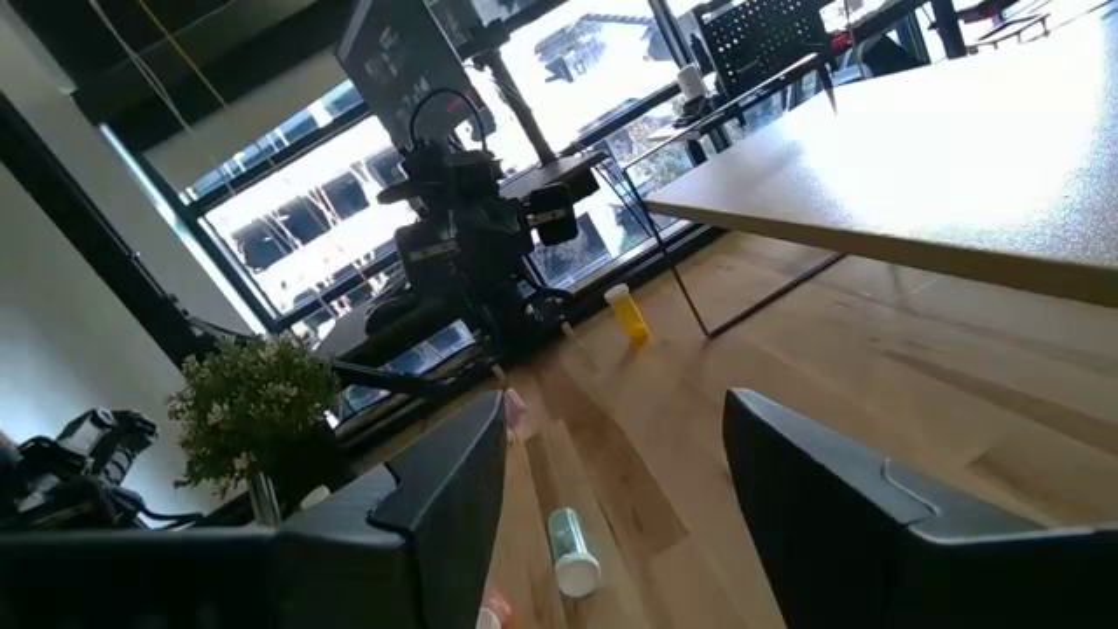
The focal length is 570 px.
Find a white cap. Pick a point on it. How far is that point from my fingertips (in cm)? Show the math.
Where the fingertips would meet: pixel (625, 411), depth ≈ 10.9 cm
White cap: pixel (577, 566), depth ≈ 33.3 cm
Forward = object depth - fingertip depth = 33.3 - 10.9 = 22.4 cm
Right of the fingertips ≈ -0.7 cm
Down from the fingertips ≈ 13.0 cm
Distance = √(forward² + right² + down²) = √(22.4² + (-0.7)² + 13.0²) = 25.9 cm
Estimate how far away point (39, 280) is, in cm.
239.7
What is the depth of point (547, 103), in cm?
340.0
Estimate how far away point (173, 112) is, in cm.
287.0
